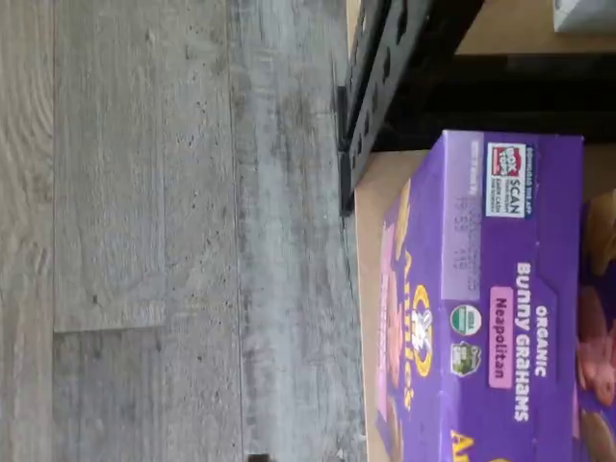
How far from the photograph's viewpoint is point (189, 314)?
1.489ft

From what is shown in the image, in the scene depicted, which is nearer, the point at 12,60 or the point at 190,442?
the point at 190,442

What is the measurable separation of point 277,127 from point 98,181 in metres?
0.150

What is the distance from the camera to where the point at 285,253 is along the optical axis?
46.4cm

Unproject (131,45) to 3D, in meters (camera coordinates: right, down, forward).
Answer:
(-0.152, -0.161, 0.481)

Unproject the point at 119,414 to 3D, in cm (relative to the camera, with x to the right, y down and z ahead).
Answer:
(-14.8, 13.0, 44.1)

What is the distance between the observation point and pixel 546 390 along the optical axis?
18.4 cm

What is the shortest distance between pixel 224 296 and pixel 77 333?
11.5 cm

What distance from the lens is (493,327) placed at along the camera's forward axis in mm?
186

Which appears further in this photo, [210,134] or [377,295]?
[210,134]

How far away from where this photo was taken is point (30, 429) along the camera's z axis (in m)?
0.438

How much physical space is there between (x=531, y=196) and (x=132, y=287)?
0.344 m

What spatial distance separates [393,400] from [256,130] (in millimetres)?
274

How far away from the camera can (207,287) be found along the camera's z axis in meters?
0.457

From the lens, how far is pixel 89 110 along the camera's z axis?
0.473 meters

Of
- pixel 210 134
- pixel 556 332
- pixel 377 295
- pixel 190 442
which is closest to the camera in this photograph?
pixel 556 332

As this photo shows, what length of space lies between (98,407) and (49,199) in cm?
16.6

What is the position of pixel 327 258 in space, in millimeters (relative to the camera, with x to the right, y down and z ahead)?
(9, 14, 465)

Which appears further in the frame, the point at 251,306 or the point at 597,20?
the point at 251,306

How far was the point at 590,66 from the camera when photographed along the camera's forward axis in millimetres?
322

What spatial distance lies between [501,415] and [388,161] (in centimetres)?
24.1

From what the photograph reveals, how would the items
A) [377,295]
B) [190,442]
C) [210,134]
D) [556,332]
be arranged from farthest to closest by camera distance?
1. [210,134]
2. [190,442]
3. [377,295]
4. [556,332]

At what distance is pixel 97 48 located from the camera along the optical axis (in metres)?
0.480
